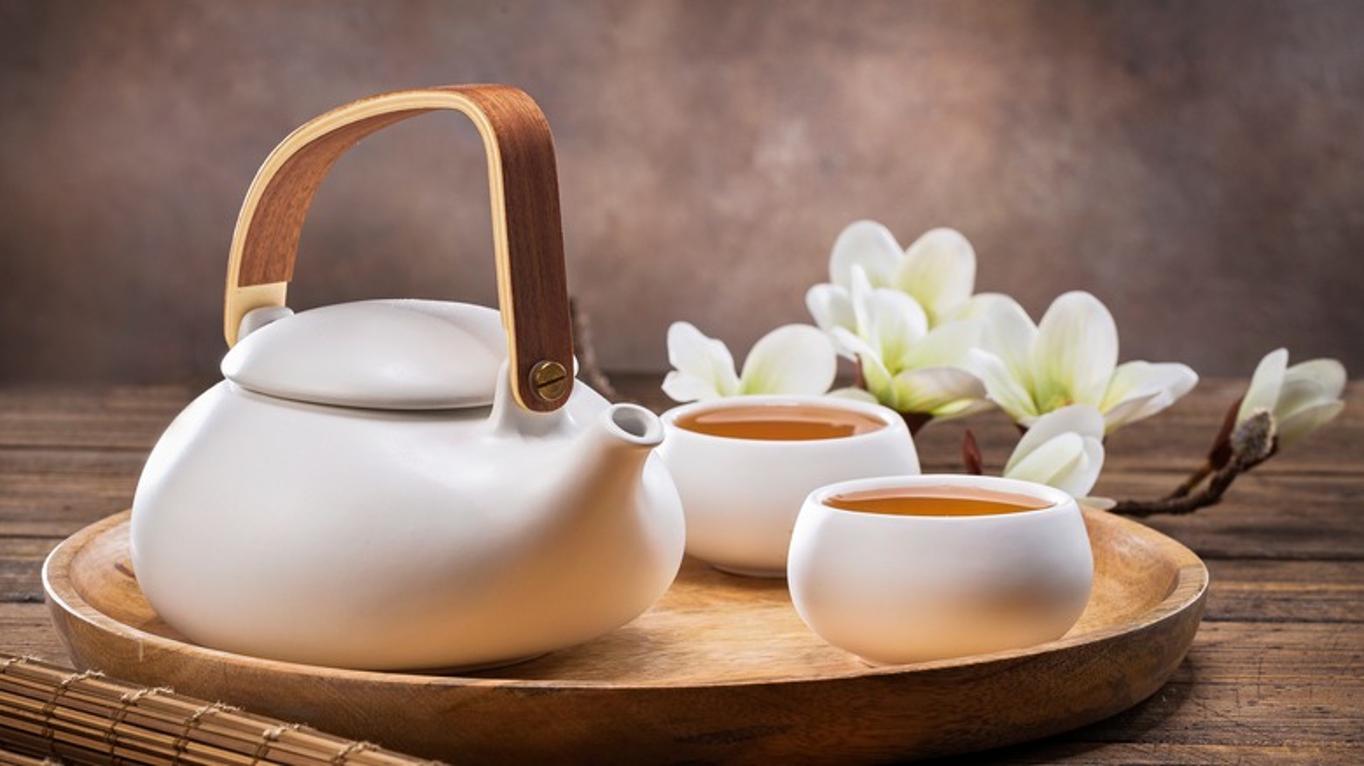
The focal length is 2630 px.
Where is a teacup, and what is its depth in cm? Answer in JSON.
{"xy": [939, 567], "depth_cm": 75.0}
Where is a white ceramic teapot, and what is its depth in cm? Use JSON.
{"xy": [404, 443], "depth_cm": 74.4}
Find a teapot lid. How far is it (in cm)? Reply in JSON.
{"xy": [376, 354], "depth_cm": 75.3}
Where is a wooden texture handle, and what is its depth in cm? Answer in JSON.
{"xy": [511, 222], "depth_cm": 73.9}
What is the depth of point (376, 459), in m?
0.74
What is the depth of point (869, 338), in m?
1.00
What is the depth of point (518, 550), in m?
0.74
